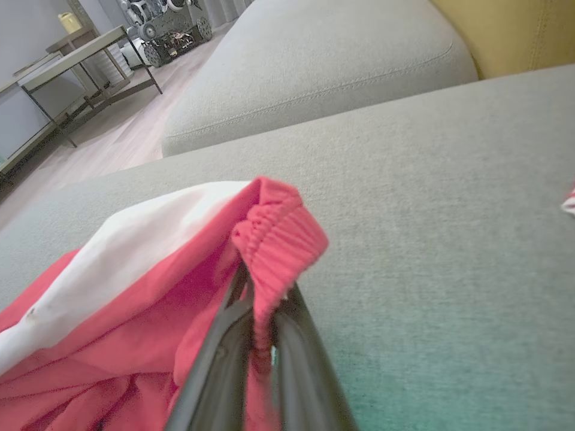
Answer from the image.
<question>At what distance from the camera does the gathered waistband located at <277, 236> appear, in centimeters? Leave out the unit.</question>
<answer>7.7</answer>
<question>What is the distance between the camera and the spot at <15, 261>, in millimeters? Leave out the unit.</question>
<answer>323</answer>
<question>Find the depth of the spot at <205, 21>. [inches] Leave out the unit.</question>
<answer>117.6</answer>
